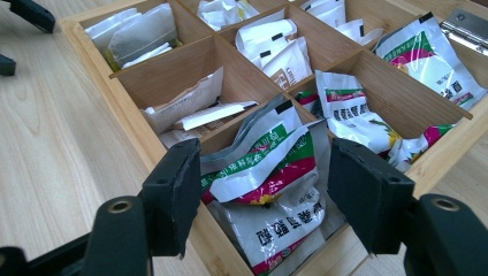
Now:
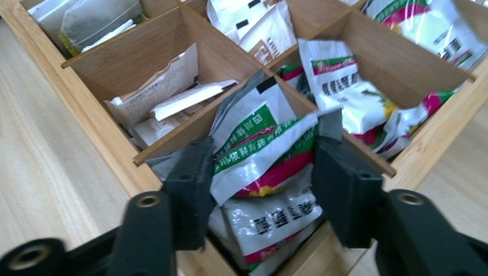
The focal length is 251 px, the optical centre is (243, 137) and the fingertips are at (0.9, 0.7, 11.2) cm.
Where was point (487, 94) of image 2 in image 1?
[483, 130]
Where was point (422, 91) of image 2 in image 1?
[425, 124]
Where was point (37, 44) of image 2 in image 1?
[91, 57]
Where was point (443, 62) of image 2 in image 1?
[445, 100]
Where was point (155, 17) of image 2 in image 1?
[191, 42]
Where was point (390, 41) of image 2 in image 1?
[397, 79]
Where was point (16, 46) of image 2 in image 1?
[60, 57]
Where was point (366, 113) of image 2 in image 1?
[372, 139]
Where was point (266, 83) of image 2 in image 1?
[284, 105]
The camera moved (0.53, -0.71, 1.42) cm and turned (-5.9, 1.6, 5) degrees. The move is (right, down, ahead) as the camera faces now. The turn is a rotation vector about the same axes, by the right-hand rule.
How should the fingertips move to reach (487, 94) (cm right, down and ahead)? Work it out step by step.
Match in image 1: (483, 130)
Lens distortion: small
Corrected for the turn = (483, 130) rotated by (5.9, -1.6, -5) degrees = (470, 84)
Parallax in x = 470 - 487 = -17 px
Pixels from centre = 470 - 243 = 227 px
Depth = (focal length * move right - pixels from centre * move ahead) / parallax = (251 * 0.53 - 227 * 1.42) / (-17) = (133.03 - 322.34) / (-17) = -189.31 / (-17) = 11.1 cm
Right of the camera = (x - centre x) * depth / focal length = (487 - 243) * 11.1 / 251 = 10.8 cm
Down from the camera = (y - centre y) * depth / focal length = (94 - 137) * 11.1 / 251 = -1.9 cm
From the fingertips = (right, down, depth) - fingertips = (10.8, -1.9, 11.1) - (0.9, 0.7, 11.2) = (9.9, -2.6, -0.1) cm
Between the fingers? no
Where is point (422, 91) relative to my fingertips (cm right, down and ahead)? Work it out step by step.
Match in image 1: (425, 124)
Lens distortion: small
Corrected for the turn = (425, 124) rotated by (5.9, -1.6, -5) degrees = (414, 83)
Parallax in x = 414 - 422 = -8 px, too small to triangulate
Estimated depth ~ 13.5 cm
Right of the camera ~ 9.8 cm
Down from the camera ~ -2.5 cm
From the fingertips = (right, down, depth) - fingertips = (9.8, -2.5, 13.5) - (0.9, 0.7, 11.2) = (8.9, -3.2, 2.3) cm
Between the fingers? no
